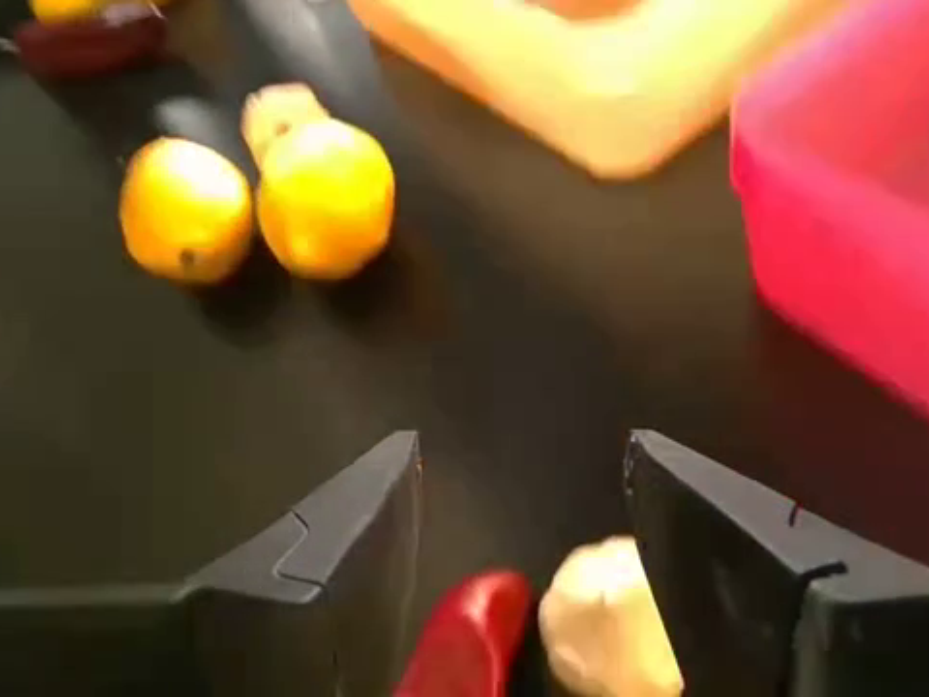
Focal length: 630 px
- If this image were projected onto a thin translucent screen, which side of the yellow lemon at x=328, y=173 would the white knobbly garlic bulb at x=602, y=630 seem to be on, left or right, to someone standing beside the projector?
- Right.
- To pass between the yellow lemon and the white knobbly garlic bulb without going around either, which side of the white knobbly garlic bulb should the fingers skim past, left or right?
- Left.
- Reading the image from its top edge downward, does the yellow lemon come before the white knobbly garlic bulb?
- Yes.
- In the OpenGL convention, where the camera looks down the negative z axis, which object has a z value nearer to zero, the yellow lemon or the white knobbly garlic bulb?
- The white knobbly garlic bulb.
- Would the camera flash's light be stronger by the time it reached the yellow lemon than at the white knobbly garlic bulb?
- No.
